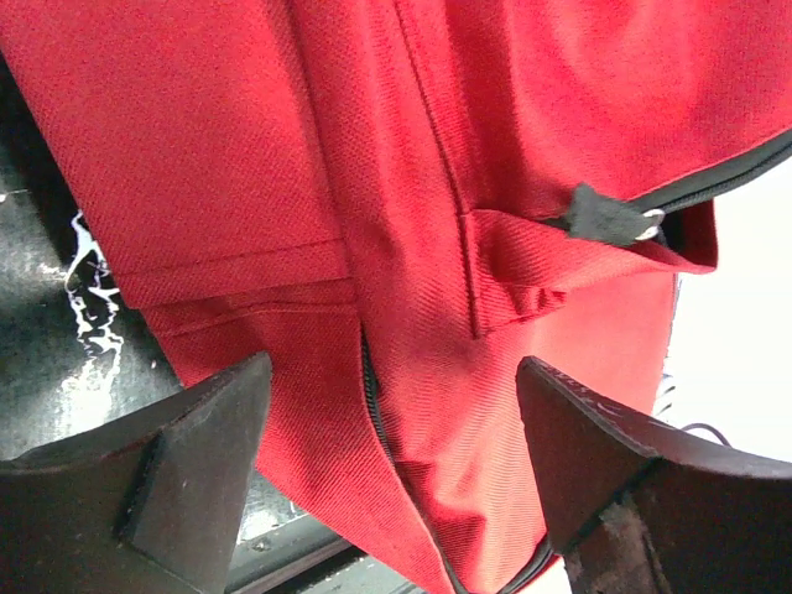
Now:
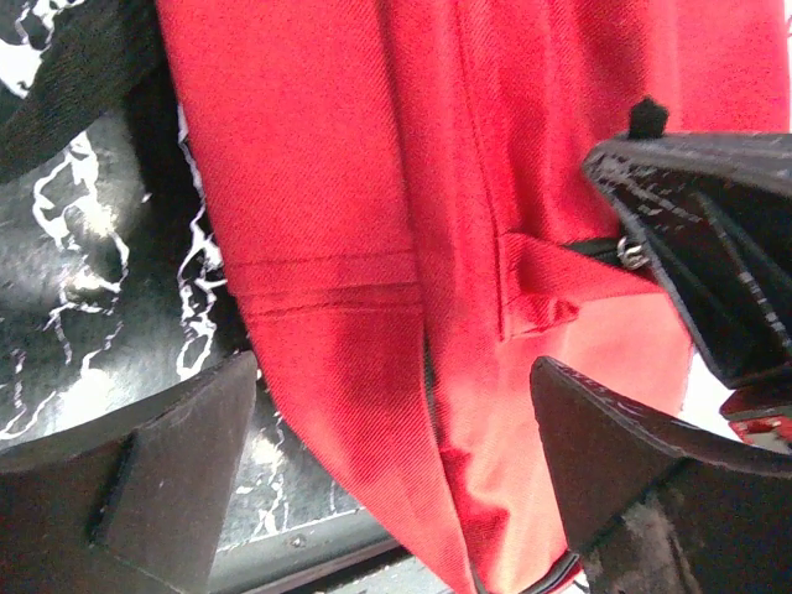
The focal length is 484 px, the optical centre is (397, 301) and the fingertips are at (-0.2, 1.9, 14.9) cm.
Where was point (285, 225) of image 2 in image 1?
[181, 223]
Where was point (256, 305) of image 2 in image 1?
[164, 314]
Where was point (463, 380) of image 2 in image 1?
[419, 385]
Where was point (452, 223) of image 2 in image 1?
[392, 201]
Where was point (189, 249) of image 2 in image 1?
[75, 253]
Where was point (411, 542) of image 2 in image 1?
[380, 553]
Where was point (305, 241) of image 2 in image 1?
[209, 239]
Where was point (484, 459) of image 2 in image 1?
[452, 466]
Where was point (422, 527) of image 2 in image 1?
[390, 539]
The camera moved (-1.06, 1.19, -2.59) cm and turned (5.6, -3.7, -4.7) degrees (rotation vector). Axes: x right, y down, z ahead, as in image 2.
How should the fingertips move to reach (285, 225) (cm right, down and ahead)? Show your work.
Match in image 1: (181, 223)
Lens distortion: small
With the camera's turn undone = (181, 223) rotated by (-5.6, 3.7, 4.7) degrees = (225, 257)
Shift in x = 225 - 285 = -60 px
Pixels from centre = 225 - 397 = -172 px
Depth = (focal length * move right - pixels from centre * move ahead) / shift = (484 * (-1.06) - (-172) * (-2.59)) / (-60) = (-513.04 - 445.48) / (-60) = -958.52 / (-60) = 16.0 cm
Right of the camera = (x - centre x) * depth / focal length = (285 - 397) * 16.0 / 484 = -3.7 cm
Down from the camera = (y - centre y) * depth / focal length = (225 - 301) * 16.0 / 484 = -2.5 cm
From the fingertips = (right, down, depth) - fingertips = (-3.7, -2.5, 16.0) - (-0.2, 1.9, 14.9) = (-3.5, -4.4, 1.1) cm
If I closed now, would that point be between the fingertips? no
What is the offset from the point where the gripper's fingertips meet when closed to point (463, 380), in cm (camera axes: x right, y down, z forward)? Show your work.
Match in image 1: (419, 385)
Lens distortion: small
With the camera's turn undone = (419, 385) rotated by (-5.6, 3.7, 4.7) degrees = (442, 438)
Shift in y = 438 - 380 = 58 px
Pixels from centre = 438 - 301 = 137 px
Depth = (focal length * move down - pixels from centre * move ahead) / shift = (484 * 1.19 - 137 * (-2.59)) / 58 = (575.96 - (-354.83)) / 58 = 930.79 / 58 = 16.0 cm
Right of the camera = (x - centre x) * depth / focal length = (463 - 397) * 16.0 / 484 = 2.2 cm
Down from the camera = (y - centre y) * depth / focal length = (380 - 301) * 16.0 / 484 = 2.6 cm
From the fingertips = (right, down, depth) - fingertips = (2.2, 2.6, 16.0) - (-0.2, 1.9, 14.9) = (2.4, 0.7, 1.1) cm
If I closed now, would that point be between the fingertips? maybe
